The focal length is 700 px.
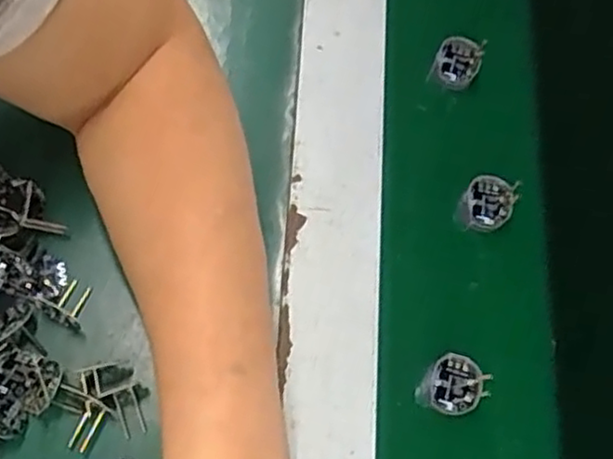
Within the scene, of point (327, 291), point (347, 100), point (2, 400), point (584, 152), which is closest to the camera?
point (2, 400)

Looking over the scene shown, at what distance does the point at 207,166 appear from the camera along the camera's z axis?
0.296 m

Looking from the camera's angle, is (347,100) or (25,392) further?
(347,100)

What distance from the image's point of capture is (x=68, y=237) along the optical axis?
34.4 cm

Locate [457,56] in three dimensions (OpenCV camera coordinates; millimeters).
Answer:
(89, -103, 424)

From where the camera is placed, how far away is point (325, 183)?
0.374m

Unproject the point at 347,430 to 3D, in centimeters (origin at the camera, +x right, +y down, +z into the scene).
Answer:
(1.9, 9.4, 32.6)

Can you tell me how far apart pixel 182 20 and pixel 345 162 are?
0.378 feet

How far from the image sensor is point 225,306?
0.927 ft

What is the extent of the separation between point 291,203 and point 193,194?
0.090 m

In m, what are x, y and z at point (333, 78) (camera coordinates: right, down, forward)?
(0.016, -0.087, 0.407)

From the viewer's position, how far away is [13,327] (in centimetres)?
31.4

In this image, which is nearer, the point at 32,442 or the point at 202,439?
the point at 202,439

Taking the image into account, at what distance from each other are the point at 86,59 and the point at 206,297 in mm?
118

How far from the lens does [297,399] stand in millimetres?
329

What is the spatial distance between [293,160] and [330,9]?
0.105m

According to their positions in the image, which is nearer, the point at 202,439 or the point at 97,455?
the point at 202,439

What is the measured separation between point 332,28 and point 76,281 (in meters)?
0.204

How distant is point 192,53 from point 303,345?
146mm

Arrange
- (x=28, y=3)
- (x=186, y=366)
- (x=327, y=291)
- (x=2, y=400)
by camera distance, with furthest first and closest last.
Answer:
(x=327, y=291) > (x=2, y=400) > (x=186, y=366) > (x=28, y=3)

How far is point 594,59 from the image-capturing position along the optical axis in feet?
1.913

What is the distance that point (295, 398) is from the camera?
0.329 m

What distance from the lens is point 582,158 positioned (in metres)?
0.726
